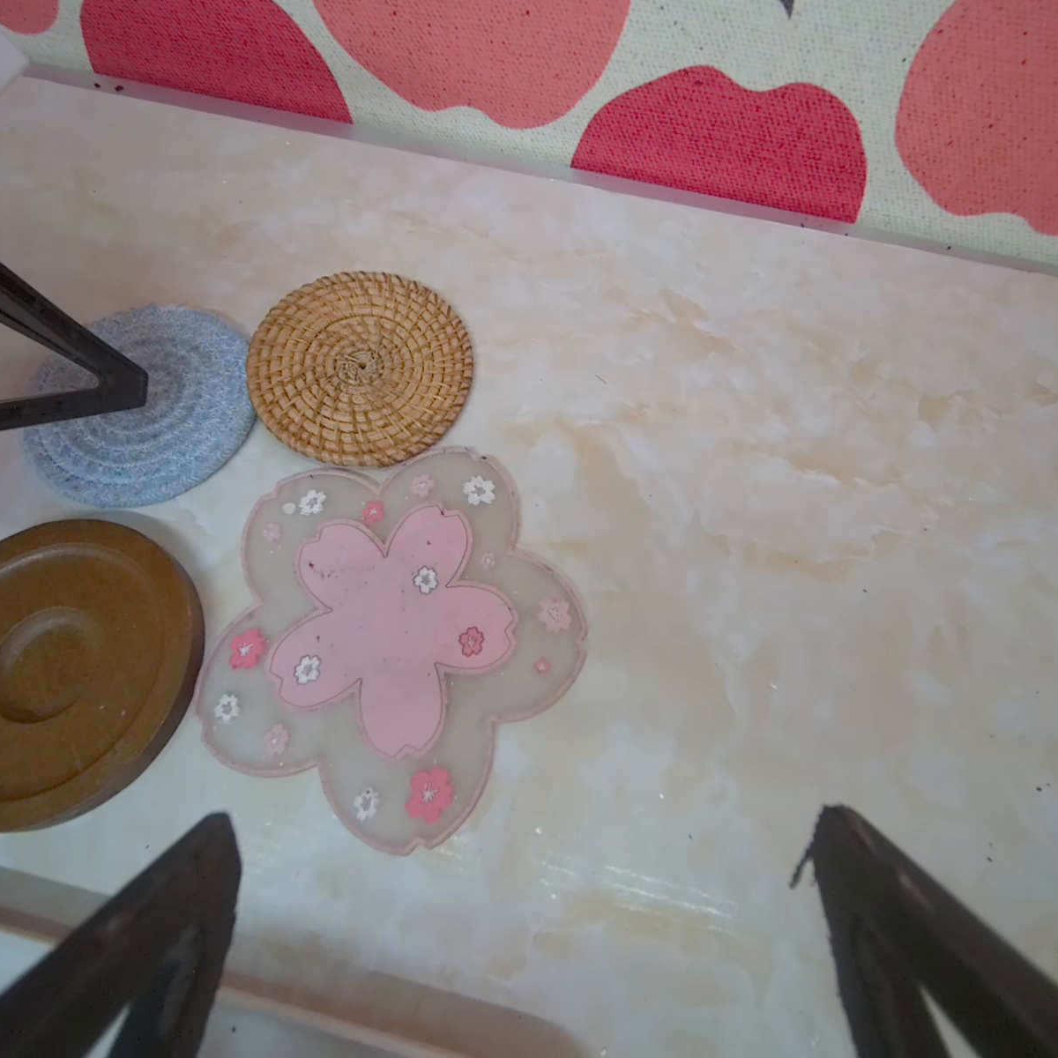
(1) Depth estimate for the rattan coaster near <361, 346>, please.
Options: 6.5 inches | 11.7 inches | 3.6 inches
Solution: 11.7 inches
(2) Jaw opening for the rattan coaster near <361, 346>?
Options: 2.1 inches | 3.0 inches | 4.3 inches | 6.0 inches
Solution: 4.3 inches
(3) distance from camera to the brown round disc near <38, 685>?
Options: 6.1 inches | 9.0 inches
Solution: 9.0 inches
